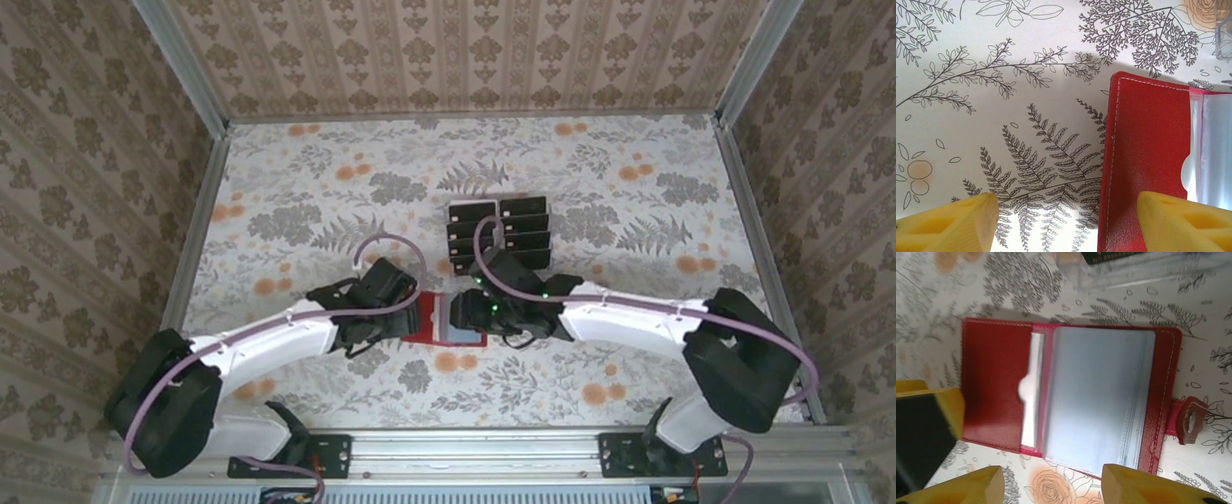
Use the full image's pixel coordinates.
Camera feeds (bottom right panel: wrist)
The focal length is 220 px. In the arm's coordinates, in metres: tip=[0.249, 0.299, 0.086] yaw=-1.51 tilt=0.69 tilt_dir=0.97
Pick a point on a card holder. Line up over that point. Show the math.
Card holder: pixel (991, 384)
Where the gripper would land: (1107, 437)
Gap right in the picture ≈ -0.092 m
Gap up in the picture ≈ 0.038 m
Picture right, in the arm's axes = (cos(yaw), sin(yaw)) = (cos(-1.51), sin(-1.51)) = (0.061, -0.998)
Picture up, in the arm's axes = (-sin(yaw), cos(yaw)) = (0.998, 0.061)
Move = gap right × picture right + gap up × picture up = -0.092 × (0.061, -0.998) + 0.038 × (0.998, 0.061) = (0.032, 0.094) m
Goal = tip + move = (0.249, 0.299) + (0.032, 0.094) = (0.281, 0.393) m
Length of the move = √(0.032² + 0.094²) = 0.099 m
Lined up before the move (within 0.02 m)? 0.099 ≥ 0.02, so no
